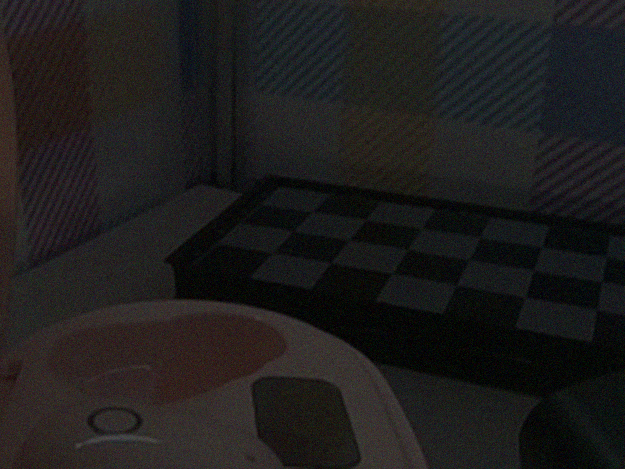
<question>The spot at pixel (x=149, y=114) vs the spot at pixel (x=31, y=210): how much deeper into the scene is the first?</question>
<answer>Seen from the camera, the spot at pixel (x=149, y=114) lies further off than the spot at pixel (x=31, y=210) by about 11.8 cm.</answer>
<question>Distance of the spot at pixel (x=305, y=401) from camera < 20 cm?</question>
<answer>yes</answer>
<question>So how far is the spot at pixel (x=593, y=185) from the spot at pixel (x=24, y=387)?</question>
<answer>The distance separating the spot at pixel (x=593, y=185) and the spot at pixel (x=24, y=387) is roughly 72.8 cm.</answer>
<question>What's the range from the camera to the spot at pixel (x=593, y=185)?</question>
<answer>The distance between the lens and the spot at pixel (x=593, y=185) is 76.6 cm.</answer>
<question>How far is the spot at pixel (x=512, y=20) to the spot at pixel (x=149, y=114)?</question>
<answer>The distance separating the spot at pixel (x=512, y=20) and the spot at pixel (x=149, y=114) is roughly 31.4 cm.</answer>
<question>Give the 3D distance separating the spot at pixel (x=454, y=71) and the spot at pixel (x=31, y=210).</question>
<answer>The vector from the spot at pixel (x=454, y=71) to the spot at pixel (x=31, y=210) has a length of 36.4 cm.</answer>
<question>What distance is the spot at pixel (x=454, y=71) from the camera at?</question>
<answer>The camera sees the spot at pixel (x=454, y=71) at a depth of 78.9 cm.</answer>
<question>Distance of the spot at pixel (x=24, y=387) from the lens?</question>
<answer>From the lens, the spot at pixel (x=24, y=387) is about 8.3 cm away.</answer>
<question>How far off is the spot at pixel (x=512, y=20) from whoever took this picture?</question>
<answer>The spot at pixel (x=512, y=20) is at a depth of 75.4 cm.</answer>
